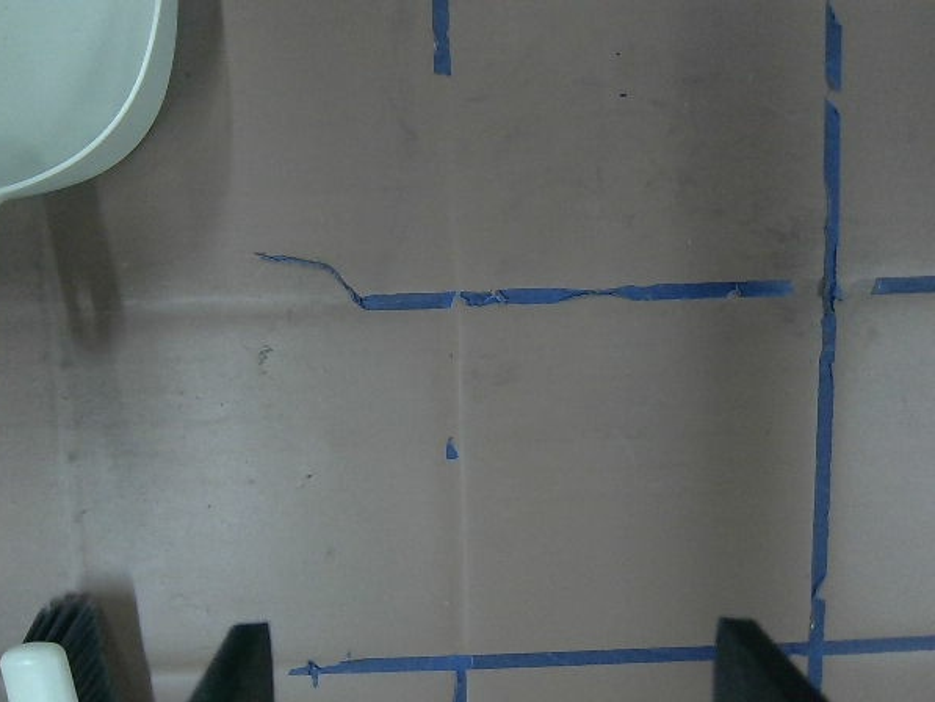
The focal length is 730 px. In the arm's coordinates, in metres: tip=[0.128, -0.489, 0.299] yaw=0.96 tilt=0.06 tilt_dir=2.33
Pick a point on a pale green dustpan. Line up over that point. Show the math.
Pale green dustpan: at (49, 86)
Spot straight below the gripper: (452, 441)
Gap right in the picture ≈ -0.238 m
Gap up in the picture ≈ 0.224 m
Picture right, in the arm's axes = (cos(yaw), sin(yaw)) = (cos(0.96), sin(0.96)) = (0.574, 0.819)
Picture up, in the arm's axes = (-sin(yaw), cos(yaw)) = (-0.819, 0.574)
Move = gap right × picture right + gap up × picture up = -0.238 × (0.574, 0.819) + 0.224 × (-0.819, 0.574) = (-0.320, -0.066) m
Goal = tip + move = (0.128, -0.489) + (-0.320, -0.066) = (-0.192, -0.555) m
Distance to move = √((-0.320)² + (-0.066)²) = 0.327 m
Lined up before the move (within 0.02 m)? 0.327 ≥ 0.02, so no
